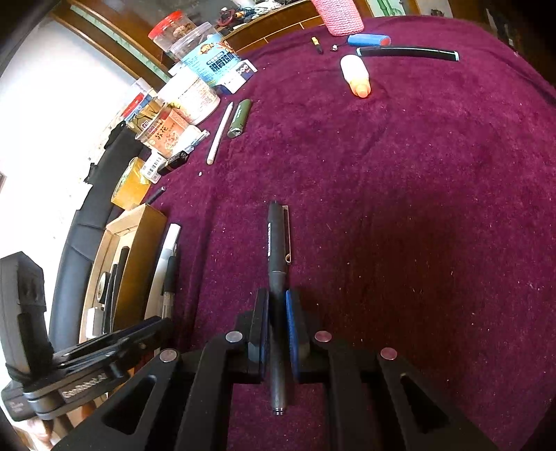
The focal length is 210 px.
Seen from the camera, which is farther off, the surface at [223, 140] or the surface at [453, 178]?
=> The surface at [223, 140]
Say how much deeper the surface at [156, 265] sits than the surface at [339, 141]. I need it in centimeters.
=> 6.8 centimeters
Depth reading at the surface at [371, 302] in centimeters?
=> 10.2 centimeters
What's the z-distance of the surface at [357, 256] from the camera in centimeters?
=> 11.6 centimeters
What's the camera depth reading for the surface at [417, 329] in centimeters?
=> 8.3 centimeters
